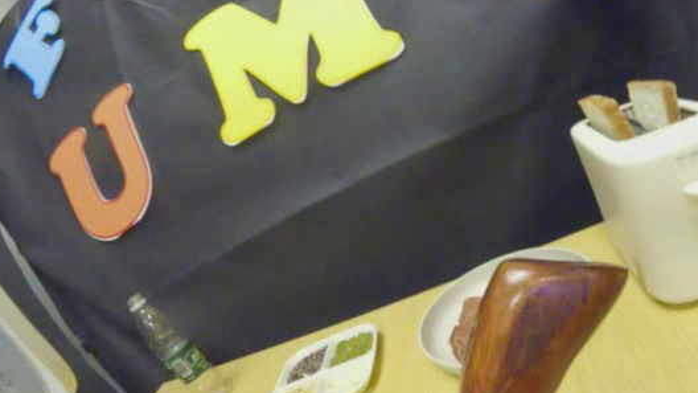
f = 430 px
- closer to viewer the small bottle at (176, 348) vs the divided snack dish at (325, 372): The divided snack dish
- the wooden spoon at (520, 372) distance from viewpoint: 3 in
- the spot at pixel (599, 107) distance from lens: 13 in
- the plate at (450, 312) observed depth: 19 in
